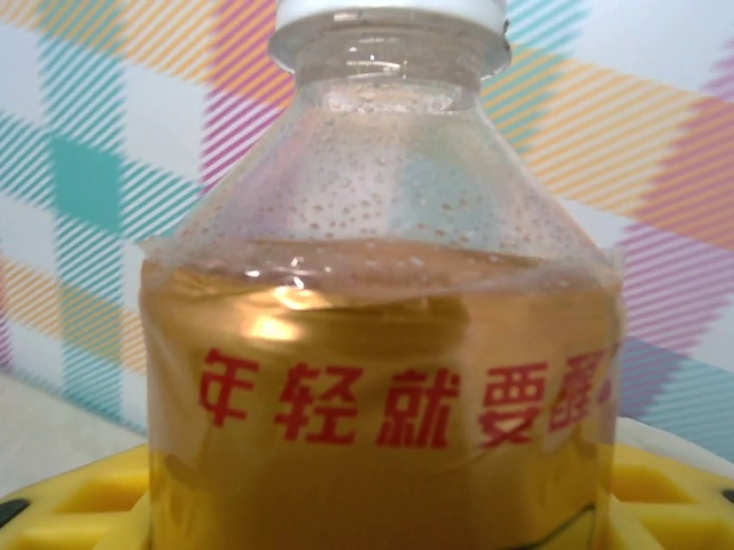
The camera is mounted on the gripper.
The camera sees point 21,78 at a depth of 427 mm.
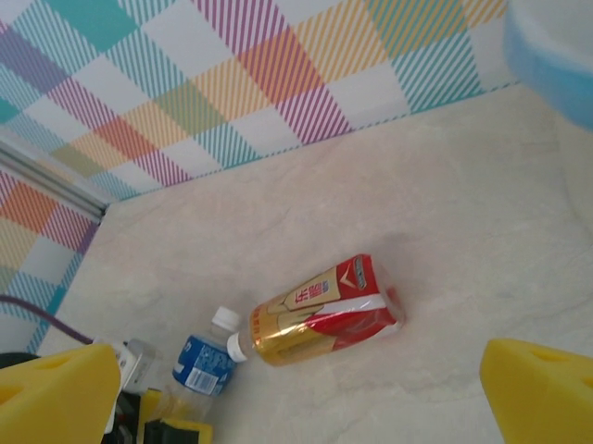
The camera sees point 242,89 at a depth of 512 mm.
